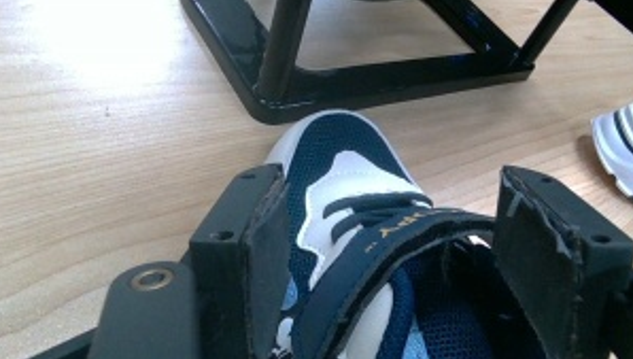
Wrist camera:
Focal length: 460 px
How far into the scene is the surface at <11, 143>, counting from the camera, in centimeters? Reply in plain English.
The surface at <11, 143> is at a depth of 22.0 cm.
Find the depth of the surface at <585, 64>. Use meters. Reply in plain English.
The depth of the surface at <585, 64> is 0.458 m.
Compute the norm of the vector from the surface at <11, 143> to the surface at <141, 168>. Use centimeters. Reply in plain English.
The distance of the surface at <11, 143> from the surface at <141, 168> is about 5.4 cm.
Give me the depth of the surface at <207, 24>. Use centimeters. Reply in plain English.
Measured from the camera, the surface at <207, 24> is 29.9 cm away.
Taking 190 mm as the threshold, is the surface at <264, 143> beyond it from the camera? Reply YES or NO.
YES
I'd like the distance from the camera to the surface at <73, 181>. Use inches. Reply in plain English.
The depth of the surface at <73, 181> is 8.5 in.
